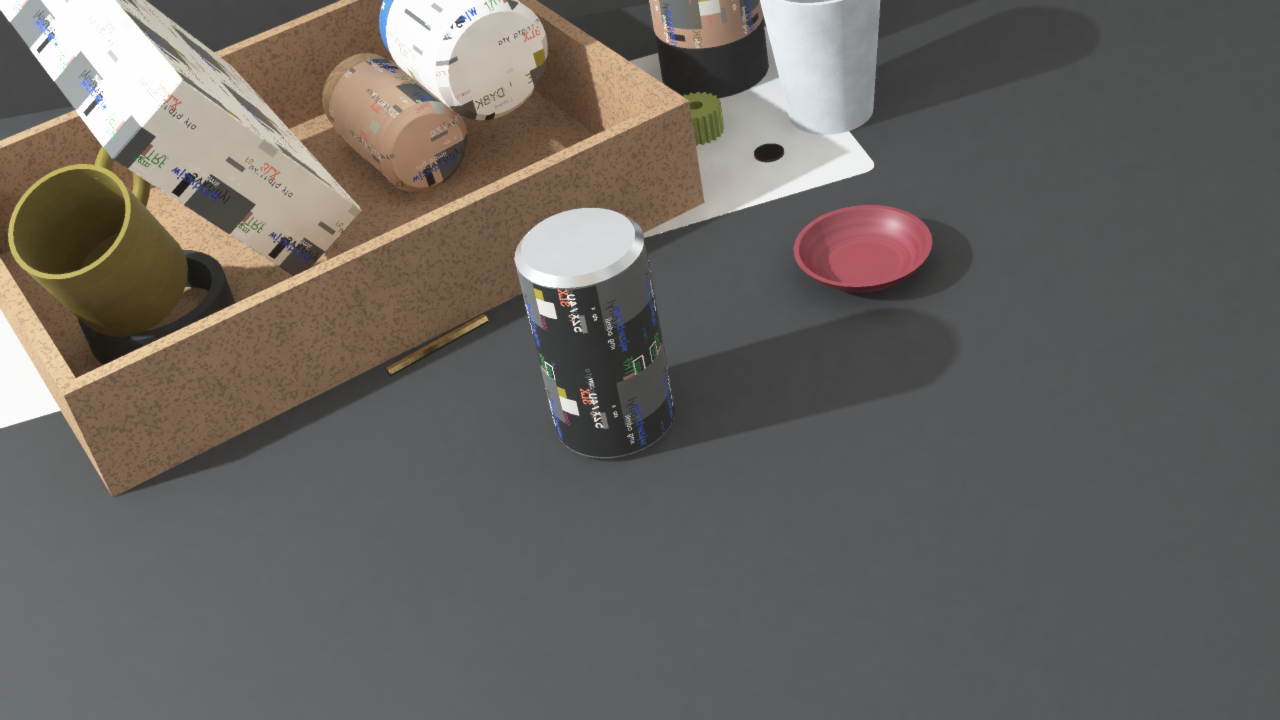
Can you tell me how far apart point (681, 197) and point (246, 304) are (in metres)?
0.284

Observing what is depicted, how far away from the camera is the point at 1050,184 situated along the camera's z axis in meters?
1.036

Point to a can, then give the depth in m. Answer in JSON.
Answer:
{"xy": [596, 331], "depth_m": 0.845}

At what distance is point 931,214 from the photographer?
1030mm

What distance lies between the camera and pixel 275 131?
1022 millimetres

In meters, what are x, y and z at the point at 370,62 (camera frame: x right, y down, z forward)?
(-0.182, -0.201, 1.146)

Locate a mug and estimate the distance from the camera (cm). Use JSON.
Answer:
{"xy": [83, 232], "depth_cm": 102.0}

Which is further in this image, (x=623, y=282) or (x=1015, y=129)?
(x=1015, y=129)

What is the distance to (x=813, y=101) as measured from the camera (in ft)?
3.602

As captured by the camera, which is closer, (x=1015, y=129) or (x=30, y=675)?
(x=30, y=675)

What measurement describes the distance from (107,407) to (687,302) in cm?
33.1

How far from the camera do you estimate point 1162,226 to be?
0.987m

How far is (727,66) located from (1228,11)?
34.4cm

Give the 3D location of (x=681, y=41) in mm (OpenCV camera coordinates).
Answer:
(28, -215, 1149)

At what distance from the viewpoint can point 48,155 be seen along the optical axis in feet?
3.718

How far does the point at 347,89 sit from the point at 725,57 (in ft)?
0.837

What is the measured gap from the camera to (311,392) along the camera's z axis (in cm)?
98.0

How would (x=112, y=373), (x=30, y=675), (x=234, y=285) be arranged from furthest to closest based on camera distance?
(x=234, y=285) → (x=112, y=373) → (x=30, y=675)

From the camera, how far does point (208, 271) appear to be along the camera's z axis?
105.8 centimetres
